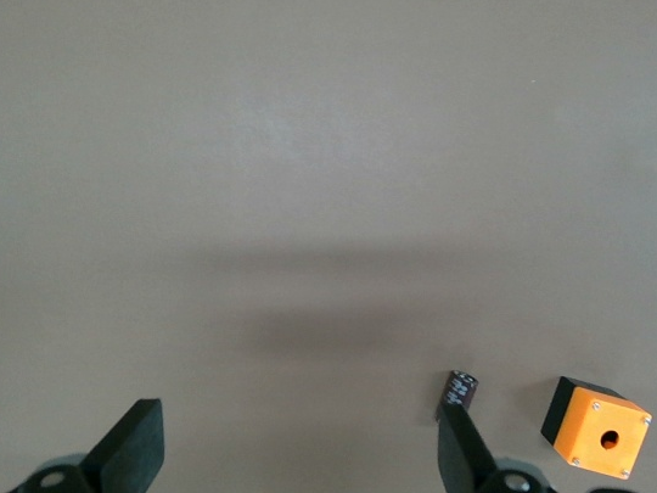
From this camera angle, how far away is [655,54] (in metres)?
0.513

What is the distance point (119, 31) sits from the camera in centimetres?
48.6

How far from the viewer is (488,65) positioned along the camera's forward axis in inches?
19.95

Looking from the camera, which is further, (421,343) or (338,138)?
(421,343)

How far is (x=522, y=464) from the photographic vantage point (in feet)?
1.867

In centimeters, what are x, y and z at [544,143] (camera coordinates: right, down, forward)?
(24.2, -11.6, 52.0)

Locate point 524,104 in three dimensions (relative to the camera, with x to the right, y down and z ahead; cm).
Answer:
(21.8, -15.8, 51.4)

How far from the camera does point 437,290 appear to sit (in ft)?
1.764

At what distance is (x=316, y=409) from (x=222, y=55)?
1.337 feet

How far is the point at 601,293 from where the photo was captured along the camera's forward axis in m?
0.547

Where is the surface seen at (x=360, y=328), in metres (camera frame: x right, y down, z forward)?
(0.037, 0.093, 0.540)

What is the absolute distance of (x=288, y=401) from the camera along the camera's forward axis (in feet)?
1.796

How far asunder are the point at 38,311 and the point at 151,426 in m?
0.463

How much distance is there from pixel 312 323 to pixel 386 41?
0.318 m

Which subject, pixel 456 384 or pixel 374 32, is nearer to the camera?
pixel 374 32

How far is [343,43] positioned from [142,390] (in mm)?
444

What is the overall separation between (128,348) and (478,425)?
419 millimetres

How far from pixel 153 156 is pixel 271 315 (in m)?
0.215

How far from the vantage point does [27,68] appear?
0.487 m

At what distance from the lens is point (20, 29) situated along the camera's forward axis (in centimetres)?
48.2
